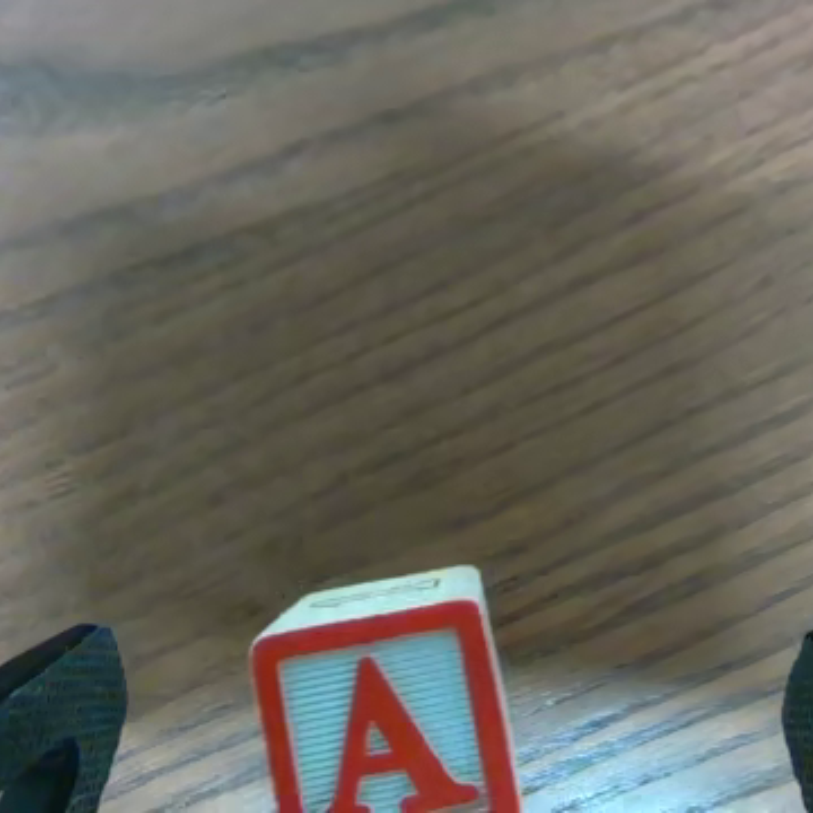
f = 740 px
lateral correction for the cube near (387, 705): 0.7 cm to the left.
